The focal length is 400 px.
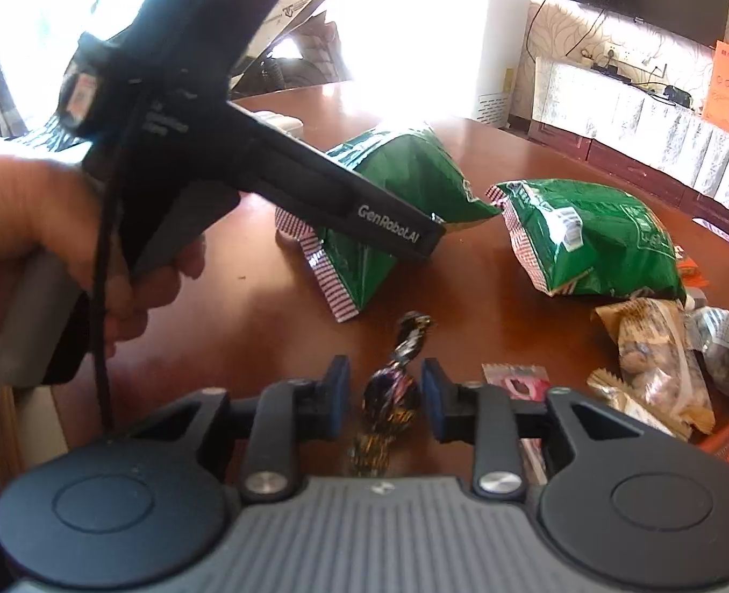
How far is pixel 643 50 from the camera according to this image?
1427 mm

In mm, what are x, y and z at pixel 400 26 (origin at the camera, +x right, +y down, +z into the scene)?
(174, -1408, 1748)

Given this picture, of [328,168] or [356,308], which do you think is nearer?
[328,168]

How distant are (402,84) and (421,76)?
0.136 m

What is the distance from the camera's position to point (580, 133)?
160.3cm

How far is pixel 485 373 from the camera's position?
0.185 metres

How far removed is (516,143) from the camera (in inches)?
18.66

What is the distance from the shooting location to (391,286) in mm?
231

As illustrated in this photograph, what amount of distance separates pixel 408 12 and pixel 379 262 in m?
2.056

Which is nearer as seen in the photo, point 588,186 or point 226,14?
point 226,14

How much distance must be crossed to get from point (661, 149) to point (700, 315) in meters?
1.724

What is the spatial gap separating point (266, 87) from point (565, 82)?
1.378m

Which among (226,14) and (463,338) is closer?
(226,14)

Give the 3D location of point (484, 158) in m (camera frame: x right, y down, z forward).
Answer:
(0.134, -0.153, 0.415)

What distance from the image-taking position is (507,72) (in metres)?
1.848

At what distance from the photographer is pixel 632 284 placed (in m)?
0.210

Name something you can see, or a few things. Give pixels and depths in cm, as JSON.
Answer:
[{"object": "foil-wrapped candy", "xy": [392, 397], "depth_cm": 14.0}]

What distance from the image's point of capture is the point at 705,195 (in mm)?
1252
